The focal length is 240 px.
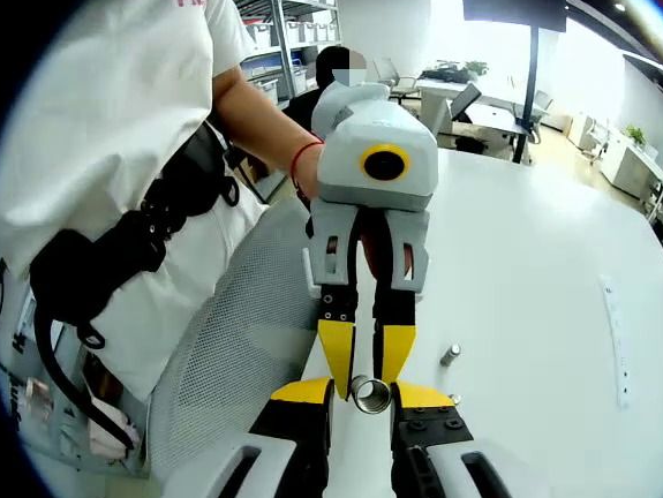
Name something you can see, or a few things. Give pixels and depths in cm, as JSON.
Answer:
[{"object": "table", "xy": [529, 270], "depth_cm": 35.0}, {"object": "pin", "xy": [449, 353], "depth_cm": 25.3}]

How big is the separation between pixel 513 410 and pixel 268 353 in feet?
1.186

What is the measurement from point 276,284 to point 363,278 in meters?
0.147

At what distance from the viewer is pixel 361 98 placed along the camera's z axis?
0.439ft

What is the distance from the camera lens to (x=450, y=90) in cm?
152.7

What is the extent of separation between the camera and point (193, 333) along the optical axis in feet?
0.814

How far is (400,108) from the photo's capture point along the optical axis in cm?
13.1

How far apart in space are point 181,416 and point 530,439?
17.71 inches

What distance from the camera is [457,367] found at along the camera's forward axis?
0.908ft

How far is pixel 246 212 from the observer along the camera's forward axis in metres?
0.298

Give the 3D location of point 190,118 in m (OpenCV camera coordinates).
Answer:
(-0.131, -0.121, 0.175)

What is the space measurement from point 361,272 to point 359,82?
0.321 m

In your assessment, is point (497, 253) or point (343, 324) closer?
point (343, 324)

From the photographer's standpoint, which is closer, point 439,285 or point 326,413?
point 326,413

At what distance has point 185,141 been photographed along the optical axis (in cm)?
17.9

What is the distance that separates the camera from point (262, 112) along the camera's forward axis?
0.254 metres

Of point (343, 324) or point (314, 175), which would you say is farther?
point (314, 175)

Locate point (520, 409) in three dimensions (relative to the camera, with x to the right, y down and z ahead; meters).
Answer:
(0.257, 0.220, 0.206)
